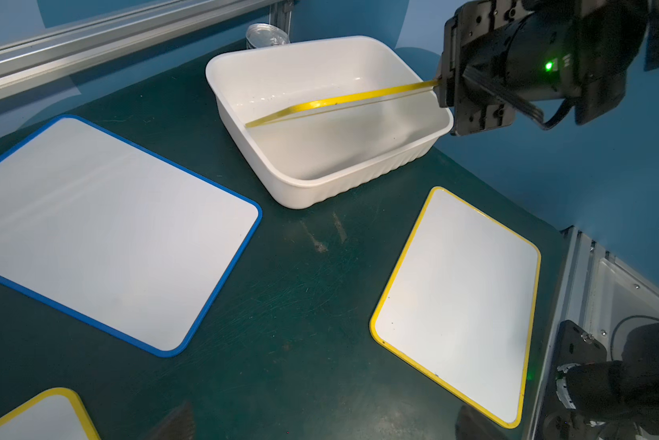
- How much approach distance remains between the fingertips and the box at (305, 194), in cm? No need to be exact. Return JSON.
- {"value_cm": 27}
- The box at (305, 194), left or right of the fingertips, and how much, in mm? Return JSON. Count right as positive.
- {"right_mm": -22}
